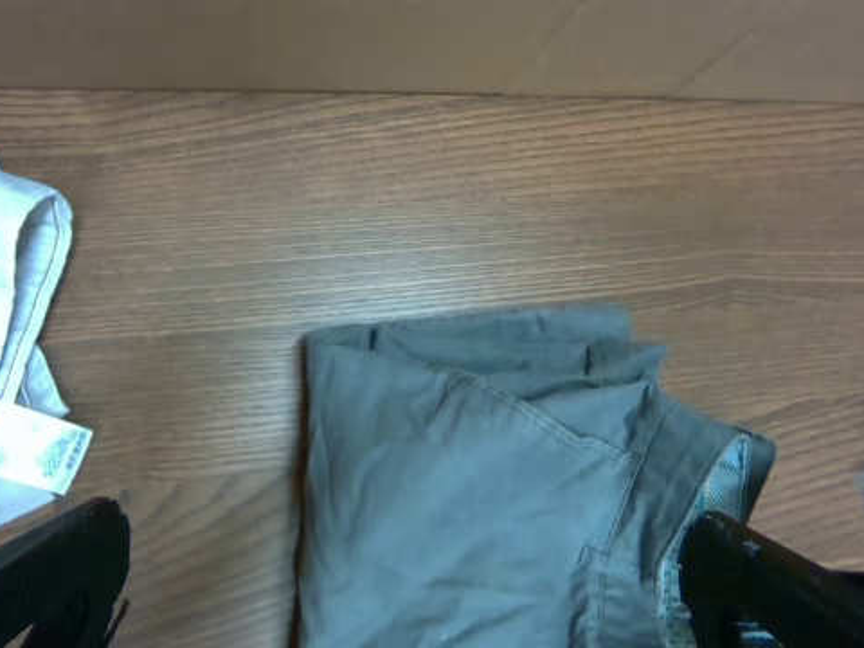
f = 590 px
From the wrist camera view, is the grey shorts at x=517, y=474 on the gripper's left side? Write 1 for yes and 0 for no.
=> 0
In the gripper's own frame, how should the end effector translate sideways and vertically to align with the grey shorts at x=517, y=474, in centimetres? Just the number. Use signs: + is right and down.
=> 7, 18
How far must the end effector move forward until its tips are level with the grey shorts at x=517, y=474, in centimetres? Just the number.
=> 23
